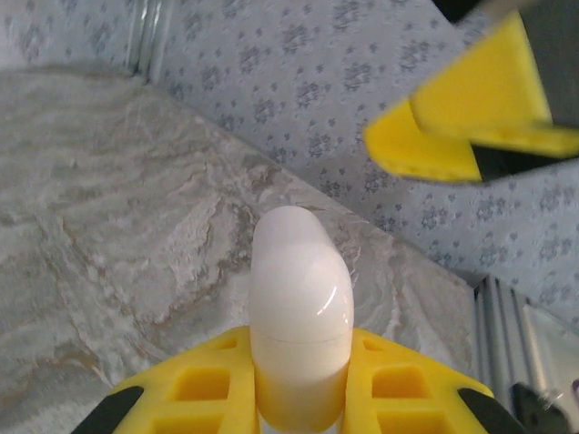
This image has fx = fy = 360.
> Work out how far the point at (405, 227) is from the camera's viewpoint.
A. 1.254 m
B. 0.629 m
B
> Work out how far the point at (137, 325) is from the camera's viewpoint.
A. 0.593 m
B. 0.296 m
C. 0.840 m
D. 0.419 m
B
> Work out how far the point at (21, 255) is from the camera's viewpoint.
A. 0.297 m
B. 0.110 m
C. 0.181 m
A
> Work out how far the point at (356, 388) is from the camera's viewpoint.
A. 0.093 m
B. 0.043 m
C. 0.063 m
C
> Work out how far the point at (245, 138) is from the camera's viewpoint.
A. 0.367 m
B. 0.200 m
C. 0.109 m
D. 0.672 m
D
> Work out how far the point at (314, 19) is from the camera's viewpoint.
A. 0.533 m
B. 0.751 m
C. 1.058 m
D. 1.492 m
A
